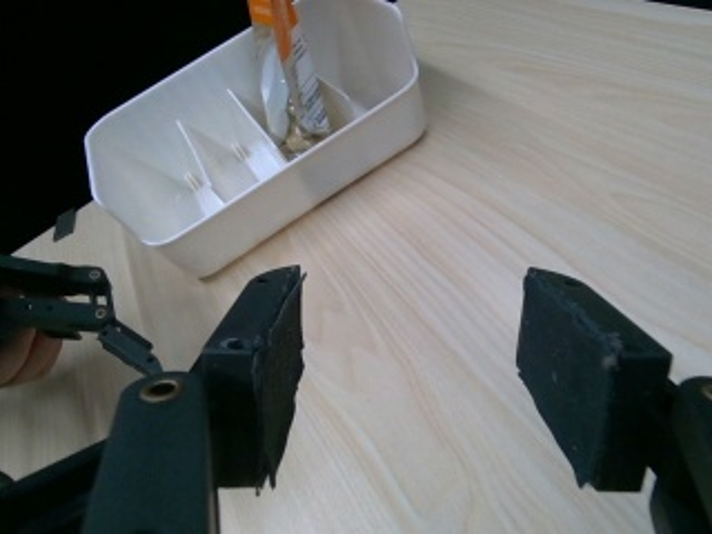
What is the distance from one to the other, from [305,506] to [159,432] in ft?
0.626

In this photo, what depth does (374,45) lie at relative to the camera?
1.270ft

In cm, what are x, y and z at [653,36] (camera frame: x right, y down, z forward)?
(21.9, -17.0, 35.0)

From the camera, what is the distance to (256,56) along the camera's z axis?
389 mm

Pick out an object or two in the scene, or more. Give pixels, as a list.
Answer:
- clear orange-labelled bag (285,61)
- white divided bin (161,239)

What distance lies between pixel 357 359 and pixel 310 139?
0.519ft

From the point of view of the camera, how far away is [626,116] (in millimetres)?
309

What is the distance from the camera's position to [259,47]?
1.257ft

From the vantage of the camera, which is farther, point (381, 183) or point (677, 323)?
point (381, 183)

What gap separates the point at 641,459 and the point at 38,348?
0.320 metres

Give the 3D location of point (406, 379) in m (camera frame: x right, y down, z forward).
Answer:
(0.026, 0.058, 0.249)

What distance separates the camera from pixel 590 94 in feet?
1.098

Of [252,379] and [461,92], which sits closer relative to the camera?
[252,379]

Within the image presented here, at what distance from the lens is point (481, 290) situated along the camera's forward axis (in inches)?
10.43

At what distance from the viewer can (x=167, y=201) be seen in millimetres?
421

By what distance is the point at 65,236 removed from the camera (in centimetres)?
49.0

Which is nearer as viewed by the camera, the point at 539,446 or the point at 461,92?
the point at 539,446

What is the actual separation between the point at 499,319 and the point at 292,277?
0.574ft
